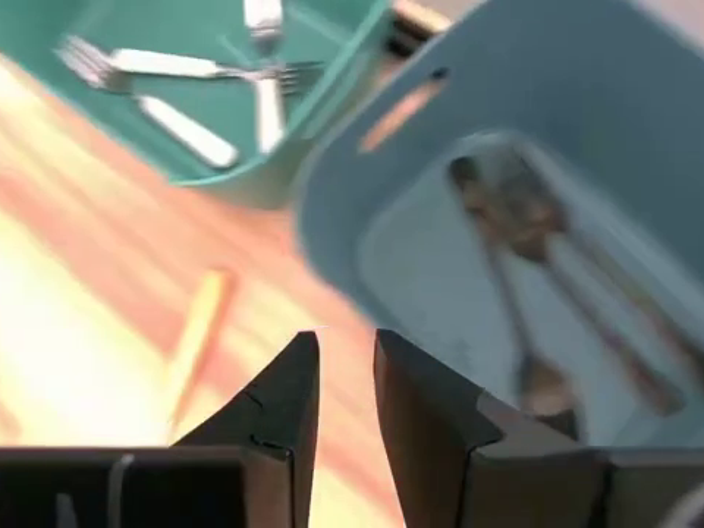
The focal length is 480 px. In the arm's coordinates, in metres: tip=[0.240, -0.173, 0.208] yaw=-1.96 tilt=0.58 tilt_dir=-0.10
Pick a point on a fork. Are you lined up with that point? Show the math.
Fork: at (85, 60)
Spot straight below the gripper: (383, 357)
Offset right in the picture ≈ -0.226 m
Offset up in the picture ≈ 0.232 m
Picture right, in the arm's axes = (cos(yaw), sin(yaw)) = (cos(-1.96), sin(-1.96)) = (-0.379, -0.925)
Picture up, in the arm's axes = (-sin(yaw), cos(yaw)) = (0.925, -0.379)
Move = offset right × picture right + offset up × picture up = -0.226 × (-0.379, -0.925) + 0.232 × (0.925, -0.379) = (0.300, 0.121) m
Target = tip + move = (0.240, -0.173) + (0.300, 0.121) = (0.540, -0.052) m
Distance to move = √(0.300² + 0.121²) = 0.323 m
Lined up (within 0.02 m)? 0.323 ≥ 0.02, so no
